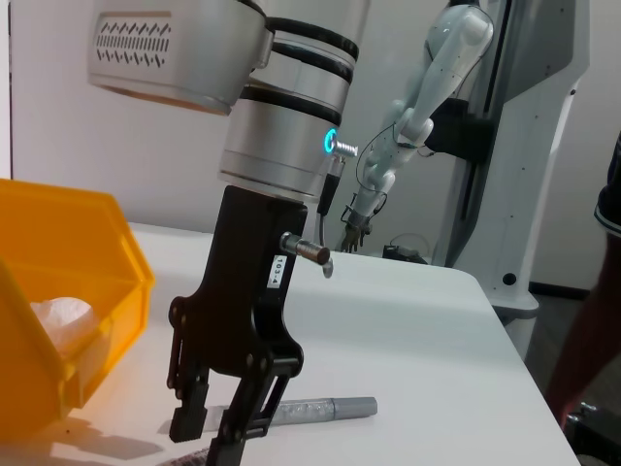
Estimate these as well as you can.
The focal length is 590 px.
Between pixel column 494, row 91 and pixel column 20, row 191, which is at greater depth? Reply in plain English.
Pixel column 494, row 91.
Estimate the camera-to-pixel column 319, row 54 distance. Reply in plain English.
It's roughly 0.27 m from the lens.
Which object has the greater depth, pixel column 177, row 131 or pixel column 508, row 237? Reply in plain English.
Pixel column 508, row 237 is further.
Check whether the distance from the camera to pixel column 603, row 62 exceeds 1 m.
Yes
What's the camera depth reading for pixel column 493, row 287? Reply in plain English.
I'd estimate 1.95 m.
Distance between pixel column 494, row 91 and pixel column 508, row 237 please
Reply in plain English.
My estimate is 0.46 m.
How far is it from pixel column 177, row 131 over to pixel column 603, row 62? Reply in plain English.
approx 2.28 m
